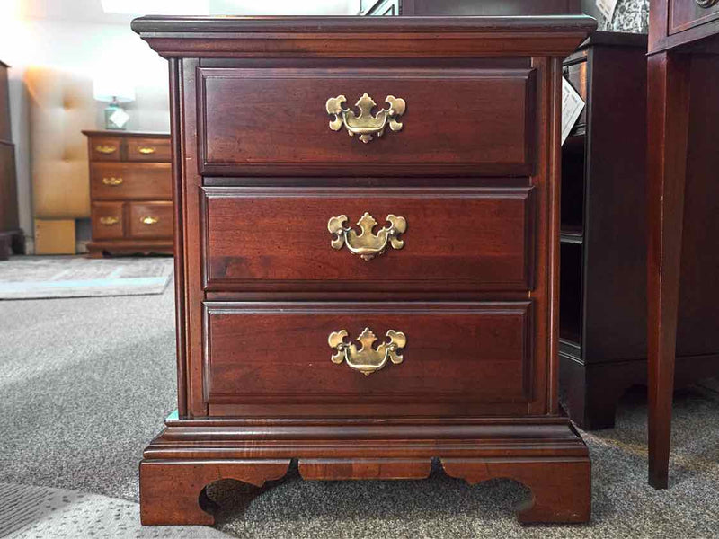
Operator: How far is the white paper tag at column 570, row 108 from me, looking through this camera? In metres, please. No need to be exact. Leave out the unit.
Robot: 1.8
Operator: How far off is the tapered leg at column 665, row 242 from whoever took this picture? In metres, please. No need to be exact. Leave out the unit.
Robot: 1.5
Operator: Give the 3D distance separating the tapered leg at column 665, row 242 and the top drawer at column 419, row 145. In metres, please. No need to be exact. Leave out the unit.
Robot: 0.4
Operator: How far is pixel column 213, row 357 to the white paper tag at column 570, row 108? In metres, please. No need to be exact. Leave out the unit.
Robot: 0.8
Operator: Estimate how far from the lens the top drawer at column 419, row 145 is. In metres, please. No need to be exact. Leave out the unit.
Robot: 1.4
Operator: Say the depth of pixel column 213, row 357. In metres, please. No need to be exact. Leave out the unit.
Robot: 1.4
Operator: Tell me how far into the scene pixel column 261, row 275 sits, measured from the camera. In metres, please. No need to be exact. Leave out the unit.
Robot: 1.4
Operator: camera to pixel column 505, row 410 distance pls
In metres, please. No need to be exact. Leave out the unit.
Robot: 1.4
